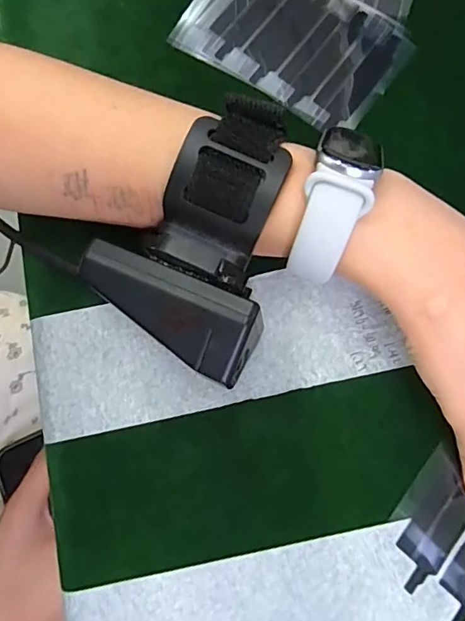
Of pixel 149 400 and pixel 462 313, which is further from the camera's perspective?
pixel 149 400

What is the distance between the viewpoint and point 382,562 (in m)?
0.217

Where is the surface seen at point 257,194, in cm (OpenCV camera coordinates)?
(0.8, -4.0, 16.1)

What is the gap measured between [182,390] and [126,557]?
65mm

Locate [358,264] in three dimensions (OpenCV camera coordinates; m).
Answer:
(0.042, -0.017, 0.165)

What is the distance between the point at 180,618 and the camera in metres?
0.213

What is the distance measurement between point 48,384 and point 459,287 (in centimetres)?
16.6

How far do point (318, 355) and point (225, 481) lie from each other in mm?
64

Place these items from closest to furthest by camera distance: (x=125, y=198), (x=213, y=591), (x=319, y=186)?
1. (x=319, y=186)
2. (x=125, y=198)
3. (x=213, y=591)

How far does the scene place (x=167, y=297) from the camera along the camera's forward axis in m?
0.181

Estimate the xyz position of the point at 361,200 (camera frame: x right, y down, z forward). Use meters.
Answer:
(0.040, -0.035, 0.149)

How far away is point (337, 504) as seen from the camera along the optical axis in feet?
0.715

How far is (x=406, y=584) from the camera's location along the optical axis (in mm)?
217

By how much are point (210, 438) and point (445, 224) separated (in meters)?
0.126

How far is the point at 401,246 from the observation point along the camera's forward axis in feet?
0.516

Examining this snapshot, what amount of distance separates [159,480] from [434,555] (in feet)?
0.374

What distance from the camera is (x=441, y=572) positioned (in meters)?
0.217

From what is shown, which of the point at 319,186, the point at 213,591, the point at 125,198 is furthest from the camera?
the point at 213,591

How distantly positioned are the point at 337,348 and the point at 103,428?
104mm

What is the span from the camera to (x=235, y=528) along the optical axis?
0.711 ft

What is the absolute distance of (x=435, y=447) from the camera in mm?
221

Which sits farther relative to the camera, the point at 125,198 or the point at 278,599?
the point at 278,599

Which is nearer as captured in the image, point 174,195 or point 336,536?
point 174,195
